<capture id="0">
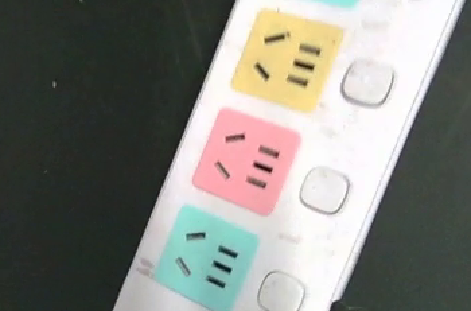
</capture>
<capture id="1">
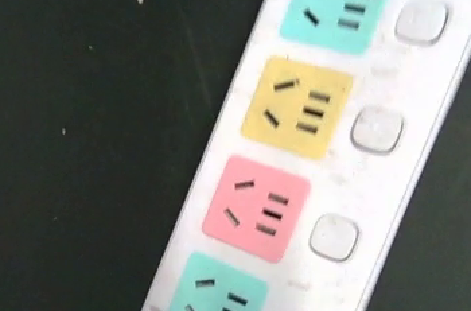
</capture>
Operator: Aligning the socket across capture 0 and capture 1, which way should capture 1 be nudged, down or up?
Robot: up
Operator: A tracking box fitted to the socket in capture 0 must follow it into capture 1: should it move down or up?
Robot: down
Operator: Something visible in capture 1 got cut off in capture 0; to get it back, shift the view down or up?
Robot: up
